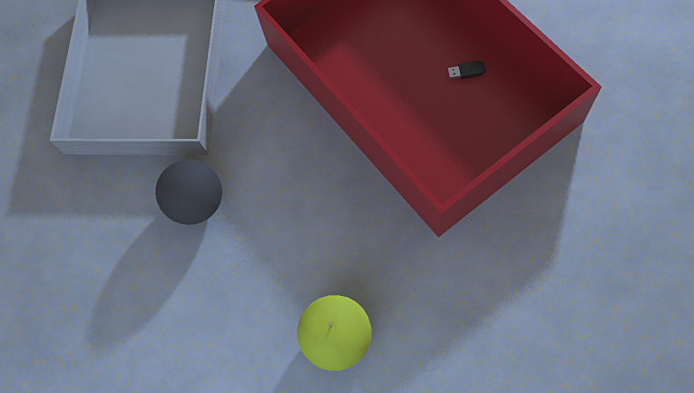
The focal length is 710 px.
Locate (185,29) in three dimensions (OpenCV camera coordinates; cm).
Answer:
(-18.9, -19.5, 82.8)

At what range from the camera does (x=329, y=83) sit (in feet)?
2.309

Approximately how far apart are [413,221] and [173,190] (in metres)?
0.242

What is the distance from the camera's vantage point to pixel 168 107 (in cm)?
79.3

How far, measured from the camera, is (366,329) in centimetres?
64.2

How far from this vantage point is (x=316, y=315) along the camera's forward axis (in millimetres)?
638

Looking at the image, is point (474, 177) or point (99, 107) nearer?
point (474, 177)

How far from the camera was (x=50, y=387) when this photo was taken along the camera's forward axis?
2.286 ft

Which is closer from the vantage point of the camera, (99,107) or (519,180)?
(519,180)

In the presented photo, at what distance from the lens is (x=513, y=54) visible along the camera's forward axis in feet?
2.524

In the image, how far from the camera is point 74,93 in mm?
803

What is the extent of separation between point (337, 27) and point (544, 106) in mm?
248

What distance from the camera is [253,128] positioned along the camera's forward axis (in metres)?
0.778

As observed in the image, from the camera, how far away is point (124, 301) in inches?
28.38

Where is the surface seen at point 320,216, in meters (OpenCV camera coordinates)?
(-0.027, 0.021, 0.735)

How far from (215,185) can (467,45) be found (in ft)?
1.046

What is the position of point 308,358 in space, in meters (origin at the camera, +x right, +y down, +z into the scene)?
(-0.035, 0.147, 0.644)

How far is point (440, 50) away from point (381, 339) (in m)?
0.327

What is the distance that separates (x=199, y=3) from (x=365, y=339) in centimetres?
45.3

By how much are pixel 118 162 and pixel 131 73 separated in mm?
110
